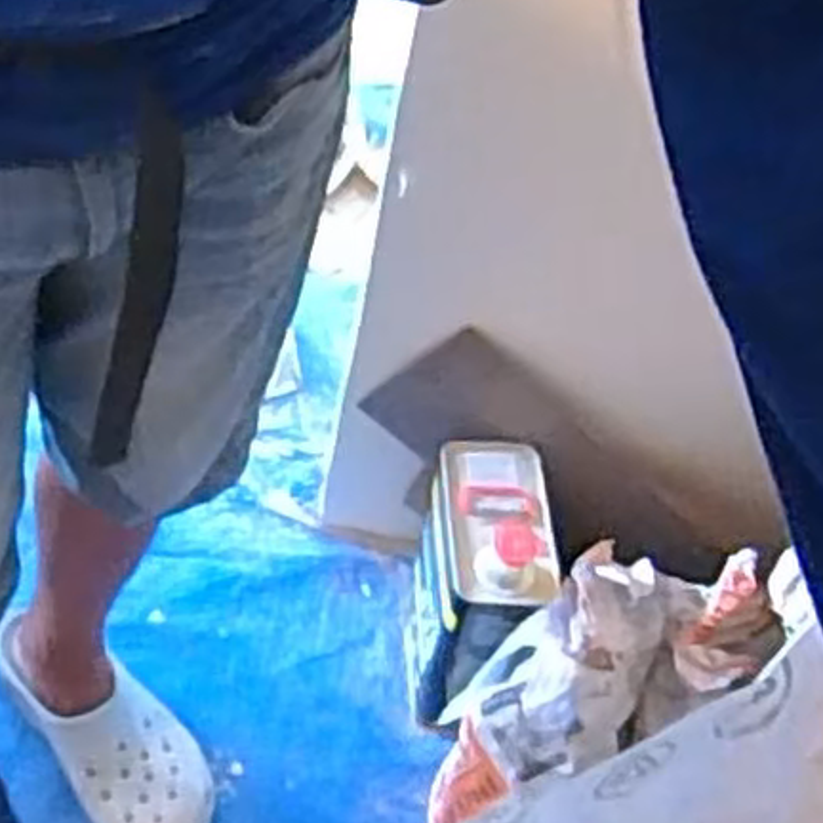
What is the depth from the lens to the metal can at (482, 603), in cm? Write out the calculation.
Edges: (482, 441), (446, 728)
Actual size parallel to the image plane ≈ 26.7 cm
Apparent size = √((482 - 446)² + (728 - 441)²) = 289 px
Focal length ≈ 1270 px
Depth = focal length · actual size / apparent size = 1270 · 26.7 / 289 = 117.3 cm
